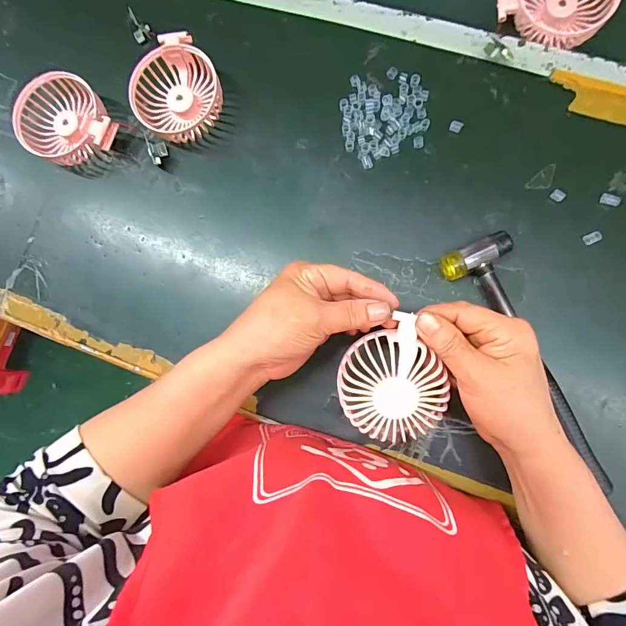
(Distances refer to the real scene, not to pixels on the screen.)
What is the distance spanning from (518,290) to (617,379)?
4.49 inches

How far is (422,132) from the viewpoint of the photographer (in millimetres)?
379

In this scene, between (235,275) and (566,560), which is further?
(235,275)

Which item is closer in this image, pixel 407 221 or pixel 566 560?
pixel 566 560

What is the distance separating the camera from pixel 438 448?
1.187 feet

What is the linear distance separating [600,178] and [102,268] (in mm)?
493

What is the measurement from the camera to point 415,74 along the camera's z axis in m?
0.380

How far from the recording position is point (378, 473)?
282mm

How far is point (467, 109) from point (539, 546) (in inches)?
14.79

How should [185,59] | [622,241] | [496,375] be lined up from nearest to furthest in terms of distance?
[496,375] < [622,241] < [185,59]

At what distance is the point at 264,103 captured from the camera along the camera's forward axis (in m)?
0.400

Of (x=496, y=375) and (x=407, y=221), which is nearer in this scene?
(x=496, y=375)

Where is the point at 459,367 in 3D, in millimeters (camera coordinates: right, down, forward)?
(104, 39, 278)

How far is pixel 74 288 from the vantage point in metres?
0.415

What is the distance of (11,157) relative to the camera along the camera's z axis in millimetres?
429

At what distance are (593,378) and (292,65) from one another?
41.7 centimetres

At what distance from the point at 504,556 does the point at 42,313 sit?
18.33 inches

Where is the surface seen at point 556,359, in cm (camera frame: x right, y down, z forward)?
(22.0, 4.2, 35.5)

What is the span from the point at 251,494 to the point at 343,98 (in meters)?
0.364

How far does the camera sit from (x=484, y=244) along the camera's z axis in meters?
0.347

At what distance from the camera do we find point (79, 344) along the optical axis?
0.408 metres

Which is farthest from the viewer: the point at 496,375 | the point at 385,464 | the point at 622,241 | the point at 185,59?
the point at 185,59

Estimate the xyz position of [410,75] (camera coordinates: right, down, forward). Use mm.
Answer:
(95, -231, 381)
